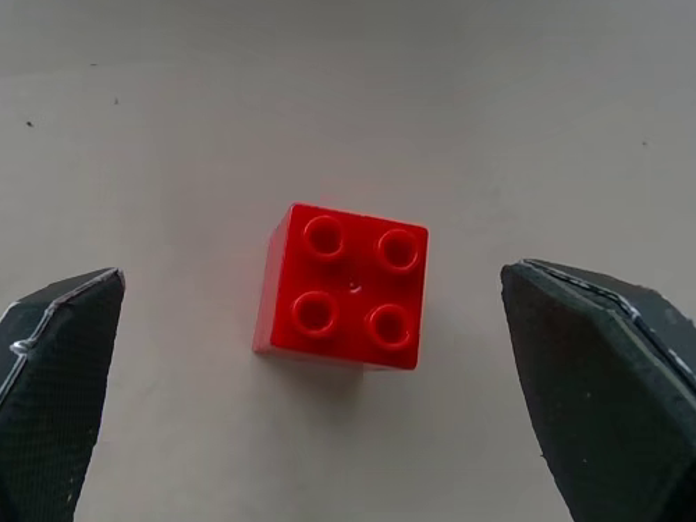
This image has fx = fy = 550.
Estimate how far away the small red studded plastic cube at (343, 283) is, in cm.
11.4
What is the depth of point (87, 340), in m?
0.08
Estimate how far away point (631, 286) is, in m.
0.07
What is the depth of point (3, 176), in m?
0.14
